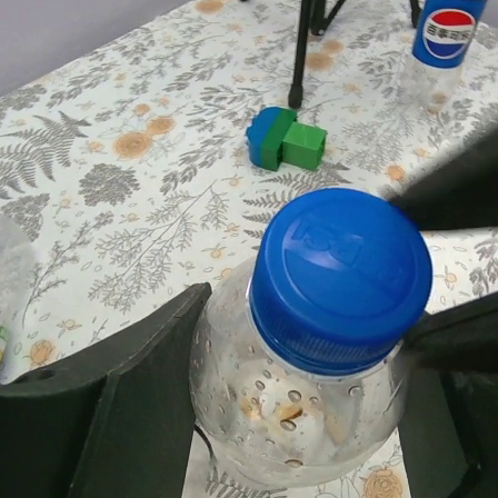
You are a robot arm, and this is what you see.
In terms of actual size, which is smaller: the blue-and-white label or the round blue plastic screw cap seen at column 340, row 282?
Answer: The round blue plastic screw cap.
If the camera stays put, does the round blue plastic screw cap seen at column 340, row 282 need to go right or left to end up horizontally centred?
Answer: Left.
If the robot picked up the blue-and-white label and carried it over to the round blue plastic screw cap seen at column 340, row 282, would it move up or down in the image?
Answer: Down.
If the blue-and-white label is the reference, is the round blue plastic screw cap seen at column 340, row 282 closer to the camera or farther away?
Answer: Closer.
From the camera's view, to reach the round blue plastic screw cap seen at column 340, row 282, which way must the blue-and-white label travel horizontally?
Answer: Left.
